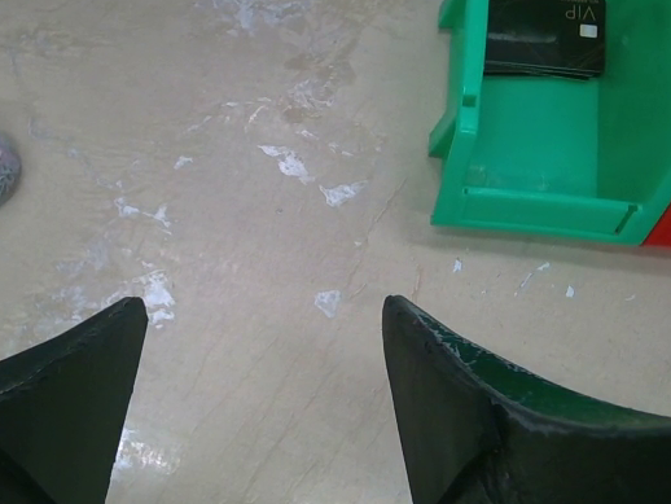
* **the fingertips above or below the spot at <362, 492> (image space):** Above.
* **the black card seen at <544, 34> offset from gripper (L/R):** 0.178 m to the right.
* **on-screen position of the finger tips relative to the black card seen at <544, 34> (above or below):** Below.
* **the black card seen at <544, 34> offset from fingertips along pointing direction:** 0.232 m.
